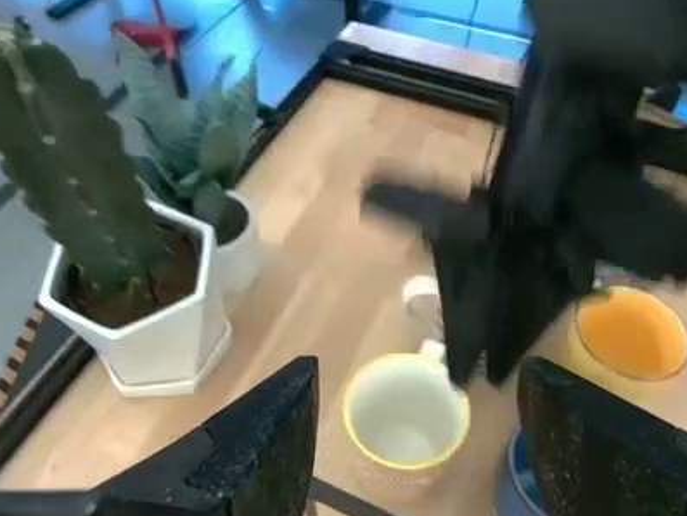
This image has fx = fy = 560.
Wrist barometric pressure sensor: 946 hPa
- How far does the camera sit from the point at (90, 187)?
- 359 mm.
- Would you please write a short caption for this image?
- A robot's-eye view of a wooden table in use.
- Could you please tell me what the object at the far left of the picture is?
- It is a cactus in a white, angular pot.
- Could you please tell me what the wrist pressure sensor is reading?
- The wrist barometric pressure sensor reads 946 hPa.
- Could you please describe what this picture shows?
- A wrist or gripper camera looks down at a wooden tabletop with potted plants on the left, several cups on the right, and blurred black gripper parts in view.
